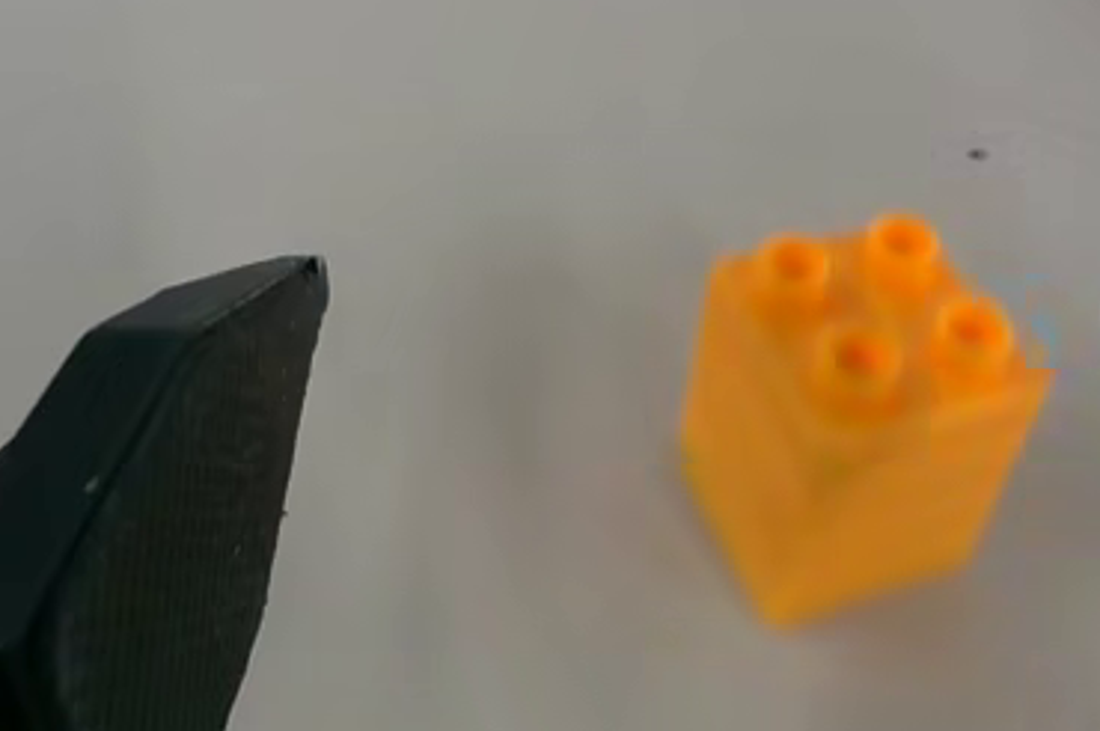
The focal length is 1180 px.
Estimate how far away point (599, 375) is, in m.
0.177
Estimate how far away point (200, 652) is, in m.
0.073
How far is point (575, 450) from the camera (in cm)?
16.6
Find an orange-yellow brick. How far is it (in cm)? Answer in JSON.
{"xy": [866, 396], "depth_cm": 13.7}
